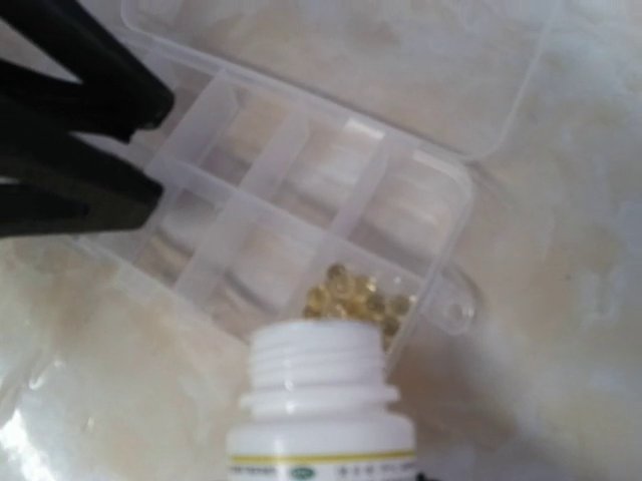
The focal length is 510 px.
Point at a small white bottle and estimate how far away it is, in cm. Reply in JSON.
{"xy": [322, 425], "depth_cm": 7.3}
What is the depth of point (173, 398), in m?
0.125
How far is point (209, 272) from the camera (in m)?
0.136
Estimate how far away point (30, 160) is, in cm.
8.6
